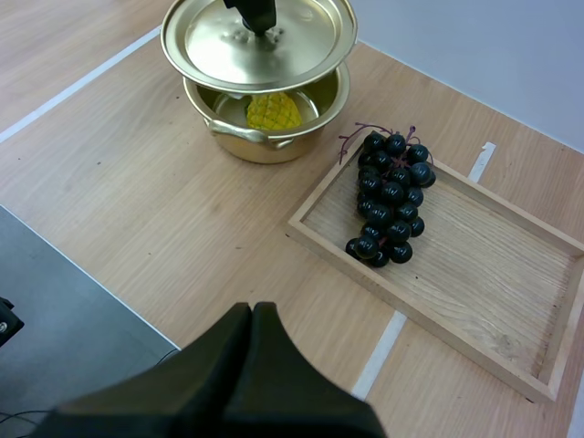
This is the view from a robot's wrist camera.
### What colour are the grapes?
Black

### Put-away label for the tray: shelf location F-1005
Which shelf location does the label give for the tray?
F-1005

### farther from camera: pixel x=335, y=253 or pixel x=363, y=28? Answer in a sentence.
Of pixel x=335, y=253 and pixel x=363, y=28, the more distant from the viewpoint is pixel x=363, y=28.

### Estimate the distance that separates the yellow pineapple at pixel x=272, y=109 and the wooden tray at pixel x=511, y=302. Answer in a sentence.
The vector from the yellow pineapple at pixel x=272, y=109 to the wooden tray at pixel x=511, y=302 has a length of 29.6 centimeters.

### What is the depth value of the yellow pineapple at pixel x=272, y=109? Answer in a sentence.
The estimated depth of the yellow pineapple at pixel x=272, y=109 from the camera is 35.9 centimeters.

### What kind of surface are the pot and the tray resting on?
They are on a light wood-grain tabletop with white stripes.

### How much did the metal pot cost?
I can't tell the pot's price from the photo.

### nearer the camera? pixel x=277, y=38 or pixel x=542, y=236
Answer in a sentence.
Looking at pixel x=277, y=38 and pixel x=542, y=236, what sits nearer the lens is pixel x=277, y=38.

